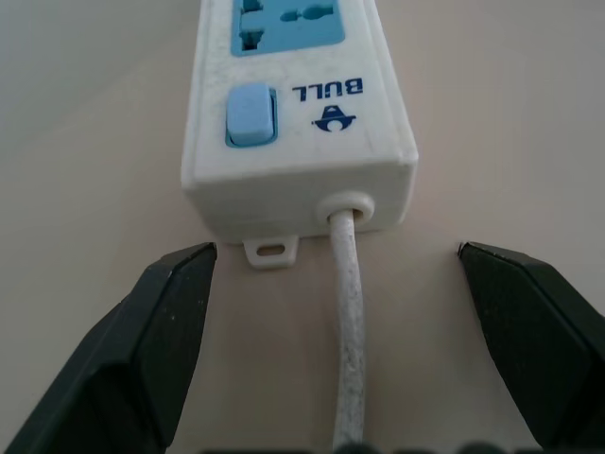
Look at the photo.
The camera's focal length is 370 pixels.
What displacement of the power strip at (299, 137), in camera-frame left/right, up/down and forward/back, would make it coincide with the blue switch at (250, 104)? (in m) Roughly is fine.
0.01m to the left, 0.01m up, 0.00m forward
Is the width of the blue switch at (250, 104) small enough for fingers that open to 0.03m?
Options: Yes | No
Yes
